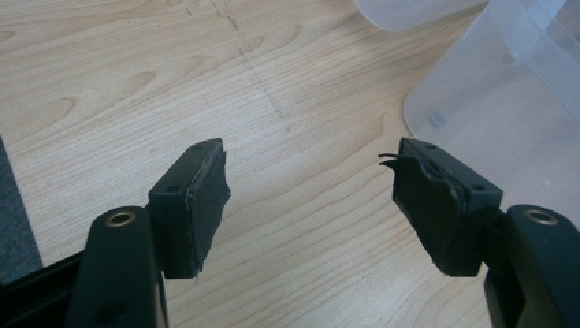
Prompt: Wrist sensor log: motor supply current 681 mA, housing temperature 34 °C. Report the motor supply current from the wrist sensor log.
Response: The motor supply current is 681 mA.

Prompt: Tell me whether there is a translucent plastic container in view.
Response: Yes, there is.

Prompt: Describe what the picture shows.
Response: Two dark gripper fingers with worn pads are held over a light wood-grain surface, with translucent plastic containers at the upper right.

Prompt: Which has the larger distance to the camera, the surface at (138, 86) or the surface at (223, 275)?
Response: surface at (138, 86)

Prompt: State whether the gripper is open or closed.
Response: It is open.

